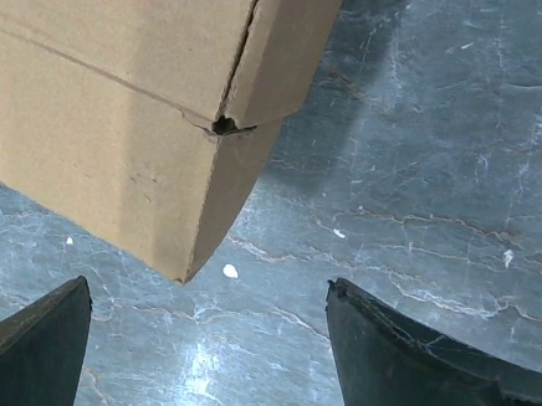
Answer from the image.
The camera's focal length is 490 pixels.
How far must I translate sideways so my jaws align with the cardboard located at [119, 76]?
left: 25 millimeters
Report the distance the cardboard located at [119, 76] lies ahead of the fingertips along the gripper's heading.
~45 millimeters
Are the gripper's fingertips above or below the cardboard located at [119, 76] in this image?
below
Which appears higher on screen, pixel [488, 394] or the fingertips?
the fingertips
